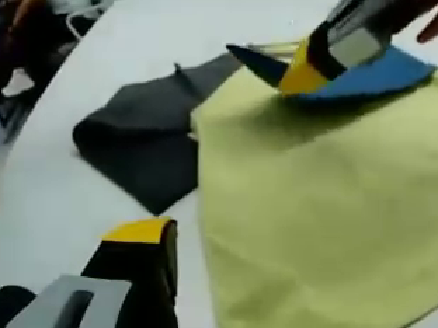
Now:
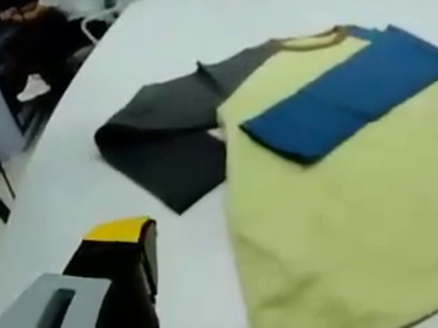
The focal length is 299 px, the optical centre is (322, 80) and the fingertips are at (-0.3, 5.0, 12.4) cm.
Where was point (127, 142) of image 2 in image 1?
[105, 141]
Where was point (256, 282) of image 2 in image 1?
[226, 288]
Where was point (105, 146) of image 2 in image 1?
[84, 144]
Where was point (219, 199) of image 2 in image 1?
[194, 202]
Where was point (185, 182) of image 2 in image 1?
[162, 184]
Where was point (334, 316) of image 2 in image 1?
[309, 324]
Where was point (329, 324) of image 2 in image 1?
out of view
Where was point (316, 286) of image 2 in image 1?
[291, 293]
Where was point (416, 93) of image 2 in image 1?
[388, 102]
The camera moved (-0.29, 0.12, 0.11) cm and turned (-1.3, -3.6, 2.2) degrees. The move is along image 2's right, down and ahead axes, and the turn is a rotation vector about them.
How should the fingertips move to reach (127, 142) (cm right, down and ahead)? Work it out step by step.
Same point in image 1: (105, 141)
Lens distortion: too large to triangulate
Depth by eye ≈ 26.1 cm
Right of the camera ≈ -20.5 cm
Down from the camera ≈ 6.5 cm
Offset = (right, down, depth) - fingertips = (-20.5, 6.5, 26.1) - (-0.3, 5.0, 12.4) = (-20.2, 1.5, 13.7) cm
Between the fingers? no
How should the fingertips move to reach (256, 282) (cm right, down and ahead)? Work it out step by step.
Same point in image 1: (226, 288)
Lens distortion: too large to triangulate
Depth by eye ≈ 15.3 cm
Right of the camera ≈ -4.1 cm
Down from the camera ≈ 12.7 cm
Offset = (right, down, depth) - fingertips = (-4.1, 12.7, 15.3) - (-0.3, 5.0, 12.4) = (-3.8, 7.7, 2.9) cm
Between the fingers? no
